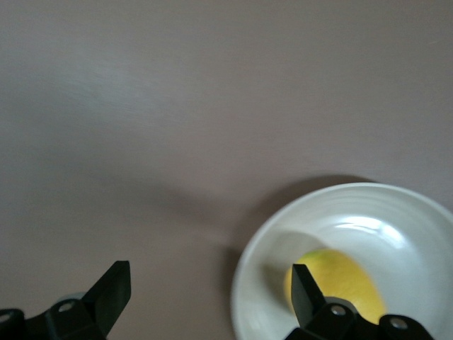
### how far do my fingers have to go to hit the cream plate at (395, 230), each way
148 millimeters right, 10 millimeters up, 61 millimeters forward.

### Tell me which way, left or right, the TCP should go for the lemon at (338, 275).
Right.

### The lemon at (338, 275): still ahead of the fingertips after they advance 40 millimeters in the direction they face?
No.

